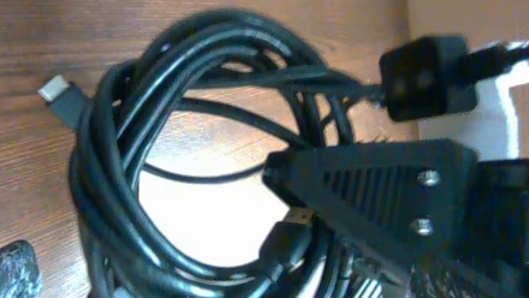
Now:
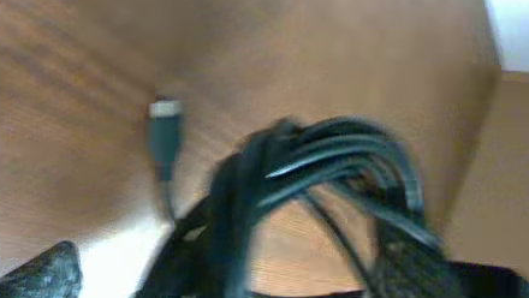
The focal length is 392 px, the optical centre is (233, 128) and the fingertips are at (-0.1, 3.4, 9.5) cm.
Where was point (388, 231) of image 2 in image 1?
[289, 86]
